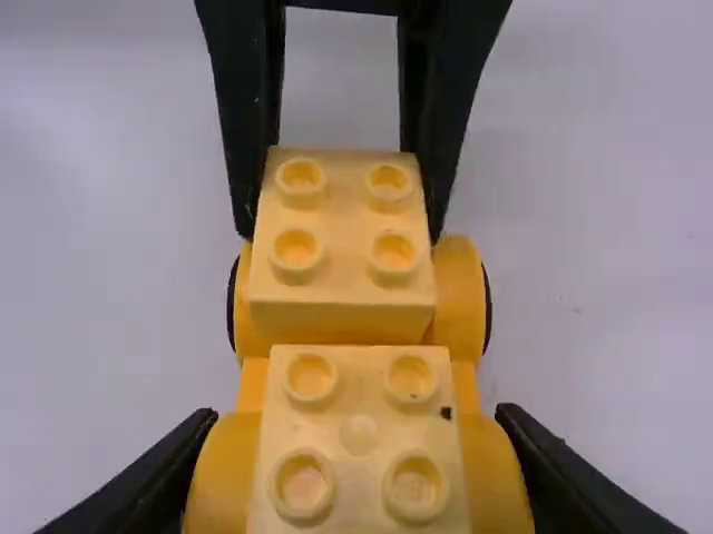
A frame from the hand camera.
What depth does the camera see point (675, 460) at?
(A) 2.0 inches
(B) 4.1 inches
B
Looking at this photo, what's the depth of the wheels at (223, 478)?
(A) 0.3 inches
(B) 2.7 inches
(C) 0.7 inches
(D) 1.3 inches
B
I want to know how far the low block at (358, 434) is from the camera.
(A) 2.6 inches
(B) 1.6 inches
A
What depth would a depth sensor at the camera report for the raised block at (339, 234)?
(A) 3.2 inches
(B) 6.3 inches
A
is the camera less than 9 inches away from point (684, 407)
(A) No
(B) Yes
B
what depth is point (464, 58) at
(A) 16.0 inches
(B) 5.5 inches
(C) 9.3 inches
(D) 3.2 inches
D
